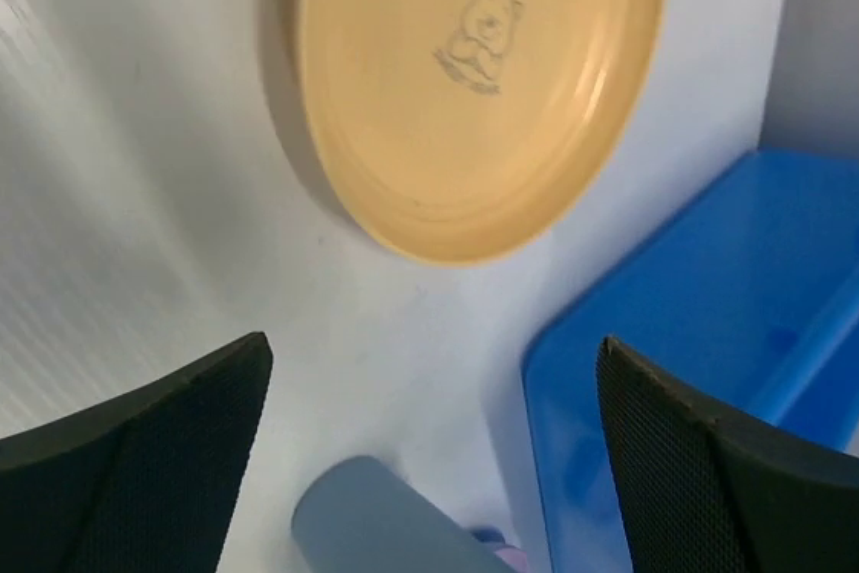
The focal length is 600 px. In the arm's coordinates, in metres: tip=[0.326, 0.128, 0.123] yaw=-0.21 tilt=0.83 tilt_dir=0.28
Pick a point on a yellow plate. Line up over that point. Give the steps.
Yellow plate: pixel (475, 36)
Spot straight below the gripper: (238, 215)
Gap right in the picture ≈ 0.112 m
Gap up in the picture ≈ 0.049 m
Picture right, in the arm's axes = (cos(yaw), sin(yaw)) = (cos(-0.21), sin(-0.21)) = (0.978, -0.208)
Picture up, in the arm's axes = (-sin(yaw), cos(yaw)) = (0.208, 0.978)
Move = gap right × picture right + gap up × picture up = 0.112 × (0.978, -0.208) + 0.049 × (0.208, 0.978) = (0.120, 0.025) m
Goal = tip + move = (0.326, 0.128) + (0.120, 0.025) = (0.446, 0.153) m
Length of the move = √(0.120² + 0.025²) = 0.123 m
Lined up before moving (within 0.02 m)? 0.123 ≥ 0.02, so no
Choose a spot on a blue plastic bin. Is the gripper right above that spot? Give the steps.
Blue plastic bin: pixel (775, 293)
Spot straight below the gripper: (238, 215)
Gap right in the picture ≈ 0.266 m
Gap up in the picture ≈ -0.098 m
Picture right, in the arm's axes = (cos(yaw), sin(yaw)) = (cos(-0.21), sin(-0.21)) = (0.978, -0.208)
Picture up, in the arm's axes = (-sin(yaw), cos(yaw)) = (0.208, 0.978)
Move = gap right × picture right + gap up × picture up = 0.266 × (0.978, -0.208) + (-0.098) × (0.208, 0.978) = (0.240, -0.151) m
Goal = tip + move = (0.326, 0.128) + (0.240, -0.151) = (0.566, -0.023) m
Length of the move = √(0.240² + (-0.151)²) = 0.284 m
Lined up (within 0.02 m)? 0.284 ≥ 0.02, so no
